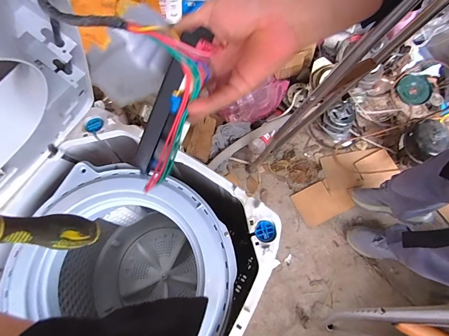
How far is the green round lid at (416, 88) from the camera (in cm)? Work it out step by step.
Endpoints: (394, 89), (433, 89)
Actual size ≈ 16.8 cm
Apparent size = 433 − 394 = 39 px
Focal length ≈ 310 px
Depth = focal length × actual size / apparent size = 310 × 16.8 / 39 = 133.5 cm
